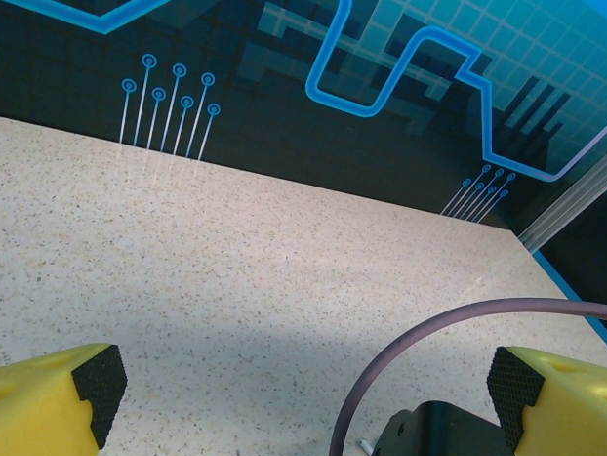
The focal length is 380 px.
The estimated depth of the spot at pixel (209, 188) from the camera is 535 millimetres.
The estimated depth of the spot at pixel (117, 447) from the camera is 276 millimetres.
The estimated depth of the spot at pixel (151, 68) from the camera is 474 millimetres.
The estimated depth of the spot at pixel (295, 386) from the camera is 372 millimetres.
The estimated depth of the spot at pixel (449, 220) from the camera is 789 millimetres.
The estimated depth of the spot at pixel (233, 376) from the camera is 353 millimetres.
